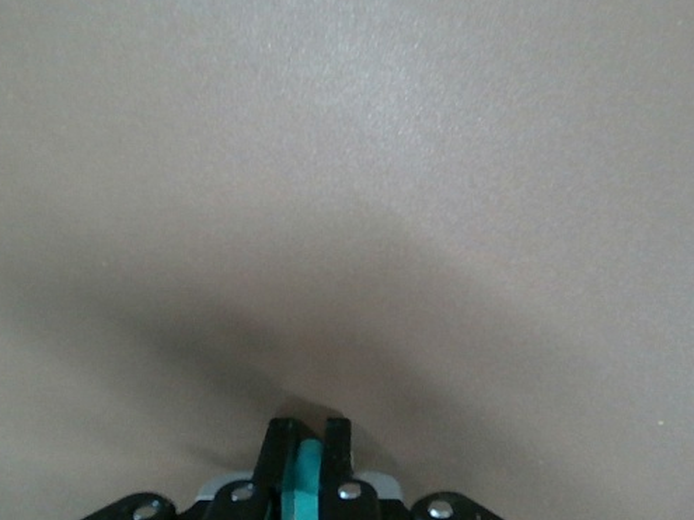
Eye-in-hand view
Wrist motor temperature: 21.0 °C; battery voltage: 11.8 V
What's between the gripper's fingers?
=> Something teal, not clearly identifiable.
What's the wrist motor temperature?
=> The wrist motor temperature is 21.0 °C.
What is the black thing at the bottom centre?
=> It's a robot gripper with silver screws.
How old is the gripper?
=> Can't tell from the photo.
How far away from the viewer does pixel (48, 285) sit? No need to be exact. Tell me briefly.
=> 0.15 m.
